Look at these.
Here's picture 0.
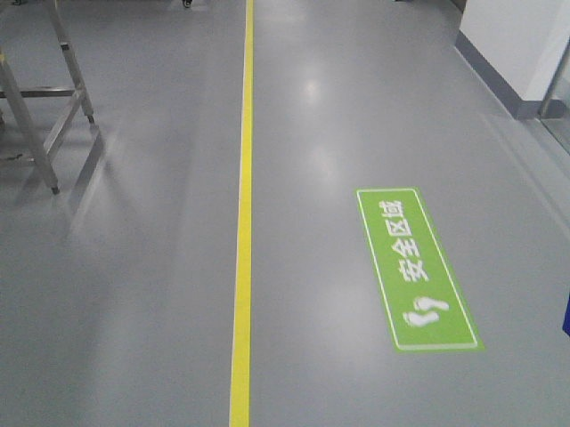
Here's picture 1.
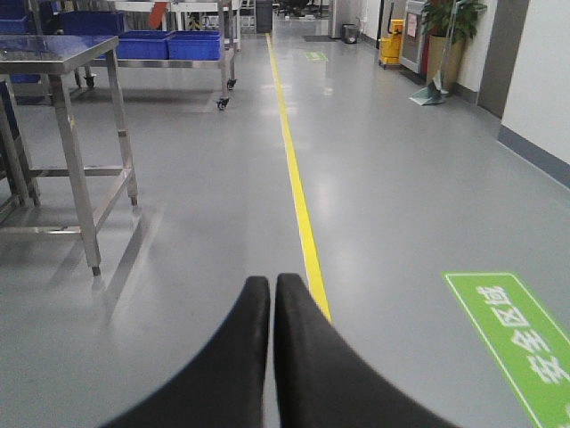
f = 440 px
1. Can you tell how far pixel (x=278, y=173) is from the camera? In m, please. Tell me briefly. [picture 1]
Looking through the camera, pixel (x=278, y=173) is about 2.51m away.
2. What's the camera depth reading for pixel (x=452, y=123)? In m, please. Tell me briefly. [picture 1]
Pixel (x=452, y=123) sits 3.42m from the camera.
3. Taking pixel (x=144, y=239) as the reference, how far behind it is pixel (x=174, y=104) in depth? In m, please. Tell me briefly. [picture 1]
Taking pixel (x=144, y=239) as the reference, pixel (x=174, y=104) is farther away by 1.90m.
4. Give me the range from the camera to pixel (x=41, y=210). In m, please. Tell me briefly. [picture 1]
The distance from the camera to pixel (x=41, y=210) is 2.08m.
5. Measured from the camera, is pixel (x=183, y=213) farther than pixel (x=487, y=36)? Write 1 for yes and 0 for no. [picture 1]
0
